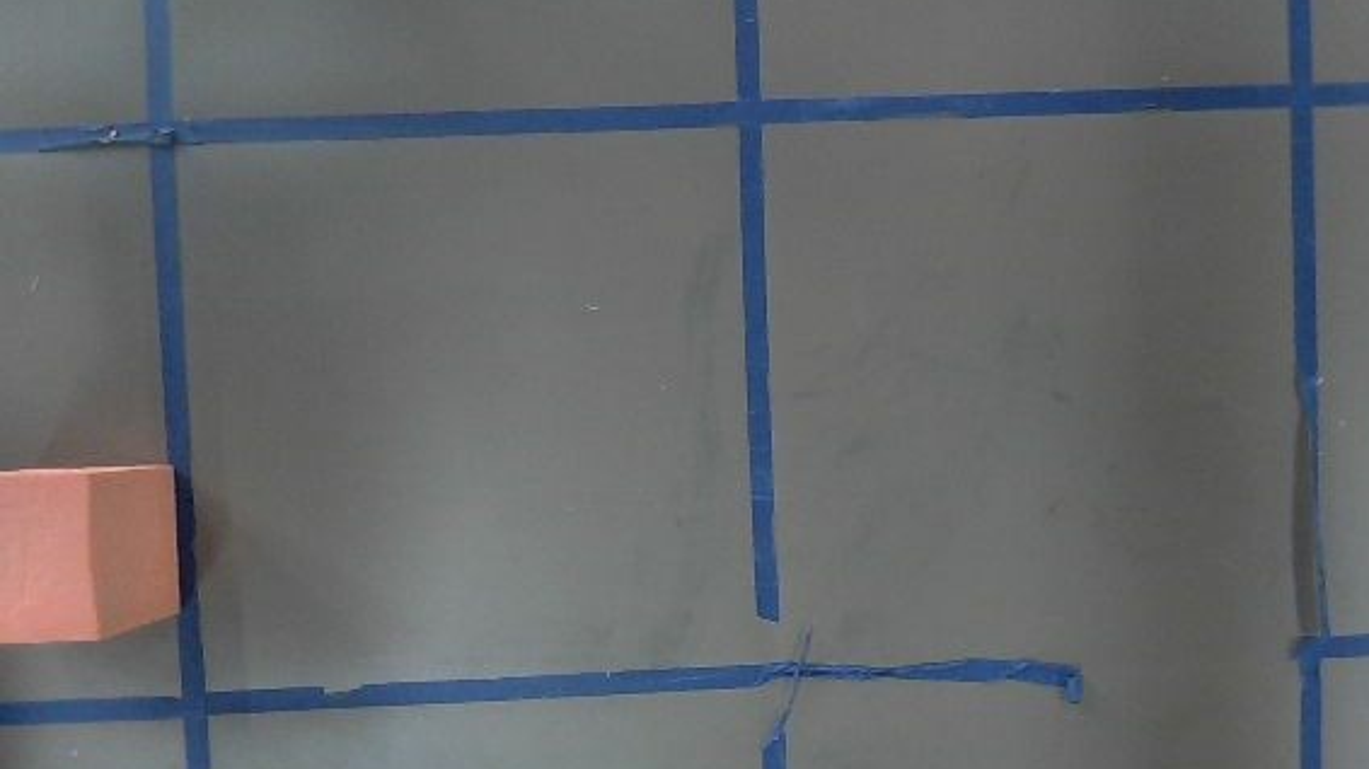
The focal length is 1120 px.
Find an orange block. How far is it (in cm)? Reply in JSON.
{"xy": [88, 535], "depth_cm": 41.0}
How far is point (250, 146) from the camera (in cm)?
46.2
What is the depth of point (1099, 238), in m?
0.479
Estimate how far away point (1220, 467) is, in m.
0.487
